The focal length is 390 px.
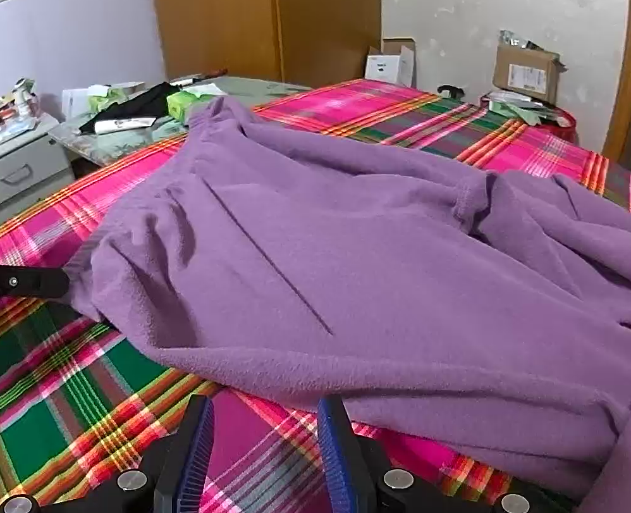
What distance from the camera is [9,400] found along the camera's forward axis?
0.158 metres

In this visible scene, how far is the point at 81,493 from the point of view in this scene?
0.411ft

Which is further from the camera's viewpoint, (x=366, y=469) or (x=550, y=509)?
(x=550, y=509)

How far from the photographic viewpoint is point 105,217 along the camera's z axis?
281 mm

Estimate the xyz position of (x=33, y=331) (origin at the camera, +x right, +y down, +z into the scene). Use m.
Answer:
(-0.179, 0.043, 0.199)

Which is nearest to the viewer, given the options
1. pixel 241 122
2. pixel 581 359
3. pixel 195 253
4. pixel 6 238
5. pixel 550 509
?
pixel 550 509

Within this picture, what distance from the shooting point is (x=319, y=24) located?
119.4 centimetres

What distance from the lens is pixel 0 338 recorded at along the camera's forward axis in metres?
0.193

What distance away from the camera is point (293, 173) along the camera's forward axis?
0.312 m

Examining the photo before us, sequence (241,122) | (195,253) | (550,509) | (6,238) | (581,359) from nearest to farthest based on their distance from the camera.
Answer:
(550,509), (581,359), (195,253), (6,238), (241,122)

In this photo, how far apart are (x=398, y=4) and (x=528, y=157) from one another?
1277 mm

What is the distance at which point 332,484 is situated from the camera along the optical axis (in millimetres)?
86

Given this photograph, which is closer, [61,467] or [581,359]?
[61,467]

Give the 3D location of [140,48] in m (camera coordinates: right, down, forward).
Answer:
(-0.776, -1.009, 1.521)

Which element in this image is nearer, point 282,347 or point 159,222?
point 282,347

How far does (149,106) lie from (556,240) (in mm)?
965

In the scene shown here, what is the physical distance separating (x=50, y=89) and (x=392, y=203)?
169.7 cm

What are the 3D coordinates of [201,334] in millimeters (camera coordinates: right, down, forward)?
(-59, 40, 195)

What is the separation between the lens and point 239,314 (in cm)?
20.4

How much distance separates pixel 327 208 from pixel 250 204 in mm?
54

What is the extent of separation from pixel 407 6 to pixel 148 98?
105.1 cm

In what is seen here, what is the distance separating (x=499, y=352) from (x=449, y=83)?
4.702 ft

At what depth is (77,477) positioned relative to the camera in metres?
0.131
